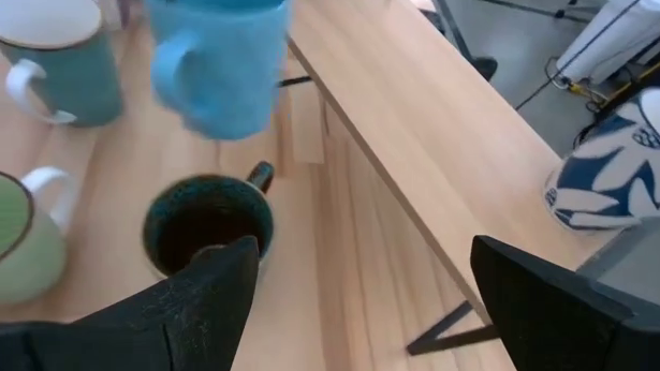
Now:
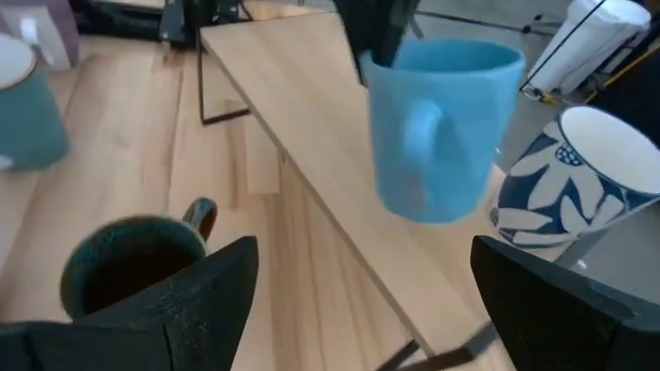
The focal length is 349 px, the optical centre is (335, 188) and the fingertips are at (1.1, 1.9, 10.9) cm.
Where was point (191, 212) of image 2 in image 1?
[253, 174]
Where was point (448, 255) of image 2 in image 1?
[504, 231]
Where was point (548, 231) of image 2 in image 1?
[612, 213]
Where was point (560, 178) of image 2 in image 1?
[635, 160]
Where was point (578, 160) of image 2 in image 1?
[659, 142]
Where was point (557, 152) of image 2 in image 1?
[635, 134]
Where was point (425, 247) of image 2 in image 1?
[483, 221]
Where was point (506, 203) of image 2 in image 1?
[566, 184]
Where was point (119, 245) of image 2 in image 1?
[189, 200]
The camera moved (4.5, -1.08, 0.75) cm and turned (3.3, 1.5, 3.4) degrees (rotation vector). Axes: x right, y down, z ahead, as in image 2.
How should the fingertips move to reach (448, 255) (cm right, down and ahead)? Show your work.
In image 1: (504, 231)
Lens distortion: small
Without the rotation = (504, 231) rotated by (-3.3, -1.5, -3.4) degrees = (497, 241)
Disparity in x = 497 - 448 = 49 px
Pixels from centre = 497 - 335 = 162 px
Depth = (focal length * move right - pixels from centre * move ahead) / disparity = (349 * 4.5 - 162 * 0.75) / 49 = (1570.5 - 121.5) / 49 = 1449 / 49 = 29.6 cm
Right of the camera = (x - centre x) * depth / focal length = (448 - 335) * 29.6 / 349 = 9.6 cm
Down from the camera = (y - centre y) * depth / focal length = (255 - 188) * 29.6 / 349 = 5.7 cm
Offset = (right, down, depth) - fingertips = (9.6, 5.7, 29.6) - (1.1, 1.9, 10.9) = (8.5, 3.8, 18.7) cm
If I closed now, would that point be between the fingertips? no
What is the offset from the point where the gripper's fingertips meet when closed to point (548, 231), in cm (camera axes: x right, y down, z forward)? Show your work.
In image 1: (612, 213)
Lens distortion: small
Without the rotation = (612, 213) rotated by (-3.3, -1.5, -3.4) degrees = (600, 217)
Disparity in x = 600 - 548 = 52 px
Pixels from centre = 600 - 335 = 265 px
Depth = (focal length * move right - pixels from centre * move ahead) / disparity = (349 * 4.5 - 265 * 0.75) / 52 = (1570.5 - 198.75) / 52 = 1371.75 / 52 = 26.4 cm
Right of the camera ~ 16.3 cm
Down from the camera ~ 3.2 cm
Offset = (right, down, depth) - fingertips = (16.3, 3.2, 26.4) - (1.1, 1.9, 10.9) = (15.2, 1.3, 15.5) cm
If I closed now, would that point be between the fingertips? no
